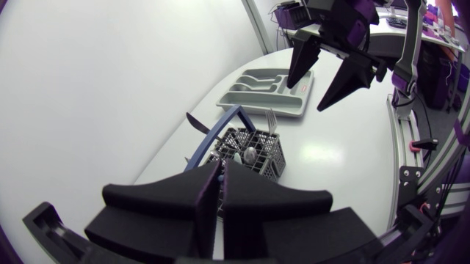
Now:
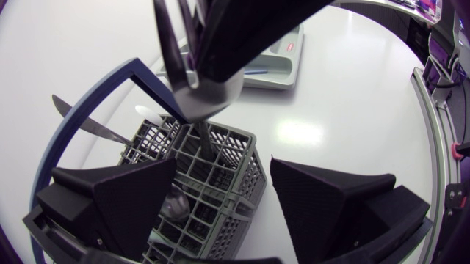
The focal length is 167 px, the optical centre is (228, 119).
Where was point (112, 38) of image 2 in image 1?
[176, 73]
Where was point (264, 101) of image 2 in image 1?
[285, 124]
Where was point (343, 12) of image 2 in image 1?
hidden
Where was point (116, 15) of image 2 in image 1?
[177, 55]
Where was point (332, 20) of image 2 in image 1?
[336, 61]
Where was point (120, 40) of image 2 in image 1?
[181, 75]
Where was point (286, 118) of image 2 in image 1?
[297, 133]
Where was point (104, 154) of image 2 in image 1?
[172, 157]
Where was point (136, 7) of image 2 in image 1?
[192, 50]
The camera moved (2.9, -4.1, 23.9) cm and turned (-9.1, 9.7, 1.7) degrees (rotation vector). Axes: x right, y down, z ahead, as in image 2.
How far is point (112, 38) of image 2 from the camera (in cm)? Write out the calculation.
In image 1: (176, 73)
Lens distortion: too large to triangulate
Depth by eye ≈ 45.3 cm
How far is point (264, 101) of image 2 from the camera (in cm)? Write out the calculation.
In image 1: (285, 124)
Lens distortion: small
Without the rotation = (285, 124) rotated by (9.1, -9.7, -1.7) degrees = (255, 96)
Parallax in x = 255 − 264 = -9 px, too small to triangulate
Depth by eye ≈ 31.1 cm
